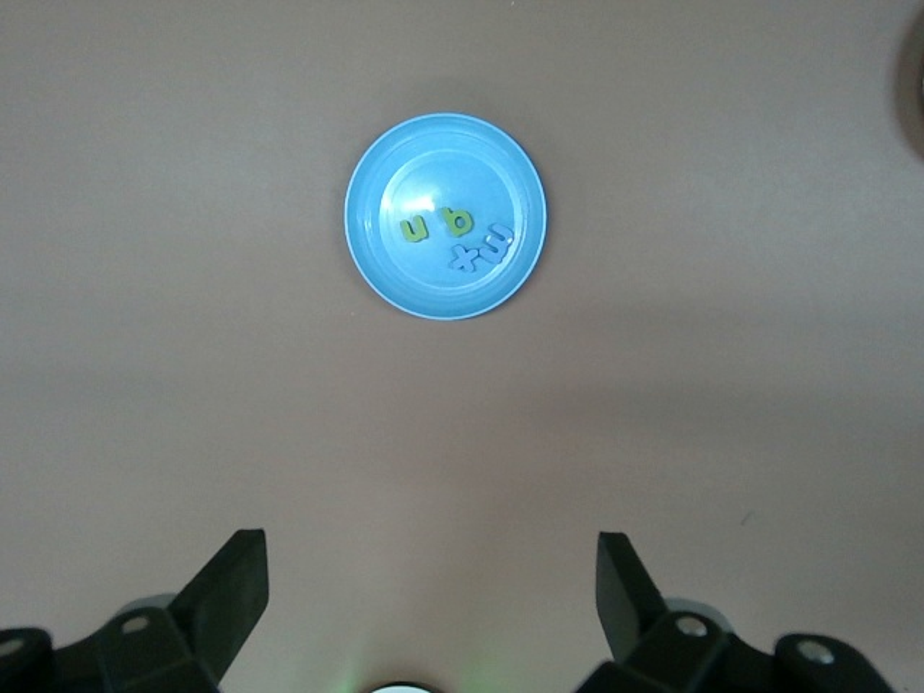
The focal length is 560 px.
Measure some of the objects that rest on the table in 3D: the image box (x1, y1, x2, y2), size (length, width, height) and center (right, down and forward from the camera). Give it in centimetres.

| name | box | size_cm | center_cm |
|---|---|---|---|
| blue plastic plate | [345, 114, 546, 321] | [19.3, 19.3, 2.1] | [-1.6, -12.8, 56.7] |

